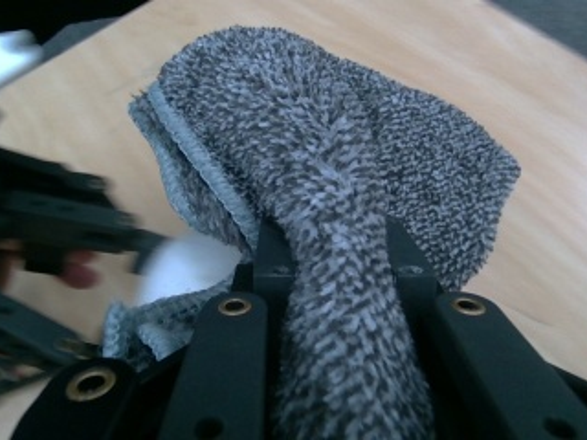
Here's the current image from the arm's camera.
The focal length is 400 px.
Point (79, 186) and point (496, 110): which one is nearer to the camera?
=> point (79, 186)
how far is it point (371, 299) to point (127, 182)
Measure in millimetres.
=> 251
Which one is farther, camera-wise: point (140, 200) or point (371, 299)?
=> point (140, 200)
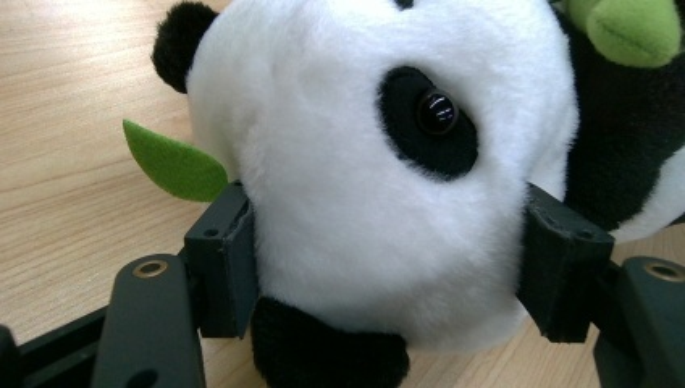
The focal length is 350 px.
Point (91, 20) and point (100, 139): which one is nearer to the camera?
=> point (100, 139)
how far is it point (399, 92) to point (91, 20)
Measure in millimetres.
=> 184
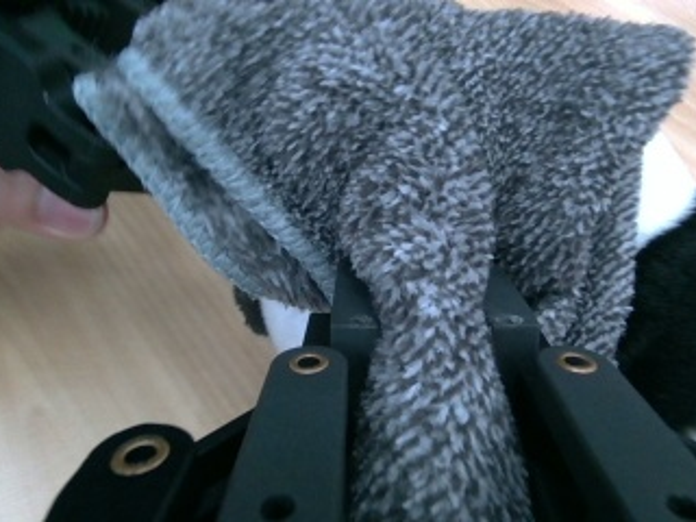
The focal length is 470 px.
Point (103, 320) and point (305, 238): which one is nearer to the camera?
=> point (305, 238)
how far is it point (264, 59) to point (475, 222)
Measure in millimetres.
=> 48
